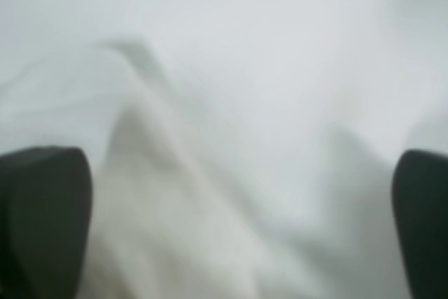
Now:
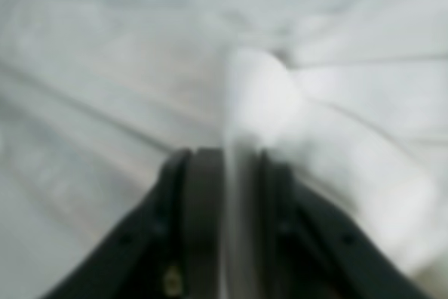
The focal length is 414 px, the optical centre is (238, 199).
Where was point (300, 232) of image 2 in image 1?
on the gripper
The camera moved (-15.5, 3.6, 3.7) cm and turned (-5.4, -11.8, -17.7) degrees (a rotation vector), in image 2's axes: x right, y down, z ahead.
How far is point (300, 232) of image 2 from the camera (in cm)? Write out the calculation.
Match in image 1: it moves with the camera, so can't triangulate
Estimated depth ≈ 8.8 cm
